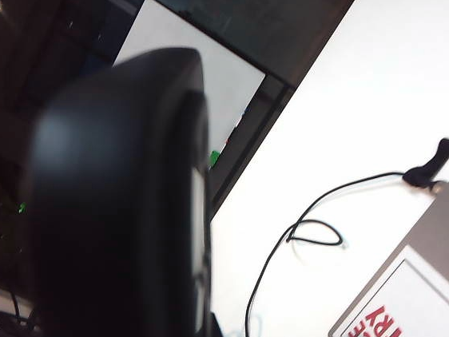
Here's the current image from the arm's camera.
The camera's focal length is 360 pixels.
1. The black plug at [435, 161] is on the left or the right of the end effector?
right
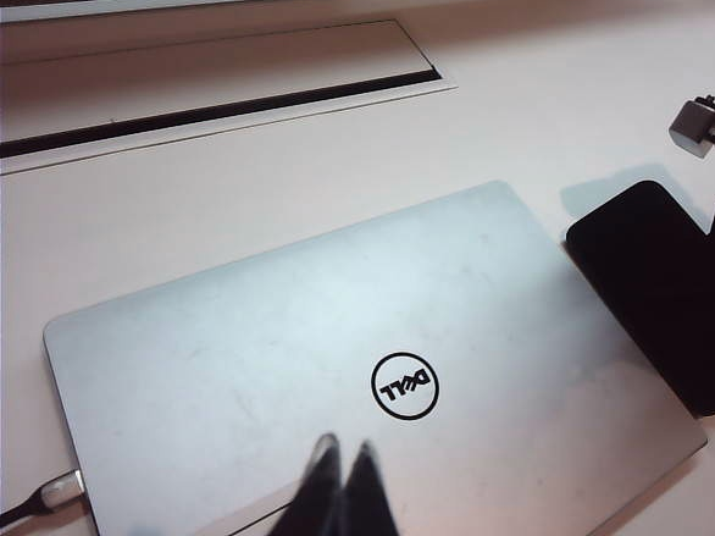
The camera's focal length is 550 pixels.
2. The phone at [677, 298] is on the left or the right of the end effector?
right
